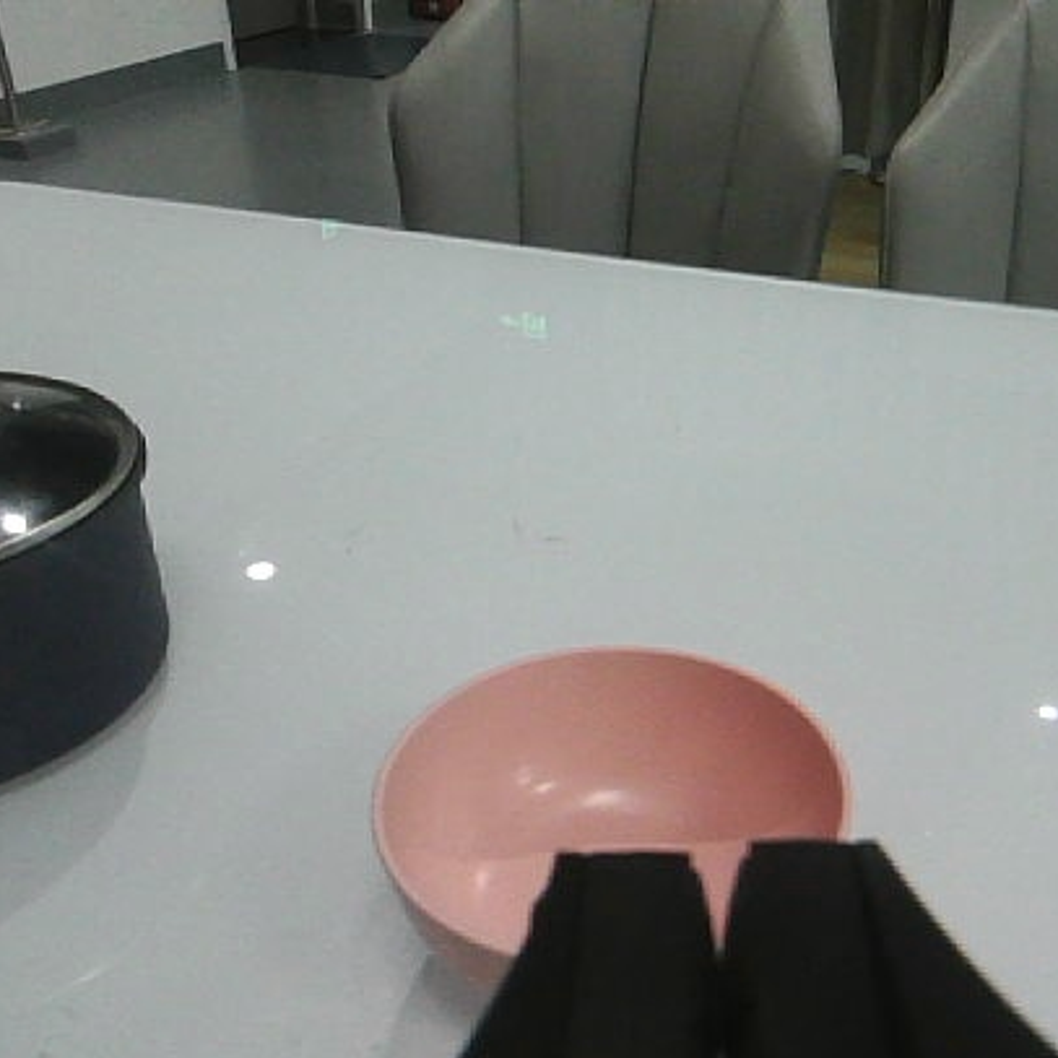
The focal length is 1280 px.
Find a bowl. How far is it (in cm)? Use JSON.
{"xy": [583, 752], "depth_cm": 41.1}
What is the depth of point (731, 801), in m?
0.406
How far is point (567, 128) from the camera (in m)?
1.361
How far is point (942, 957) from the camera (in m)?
0.095
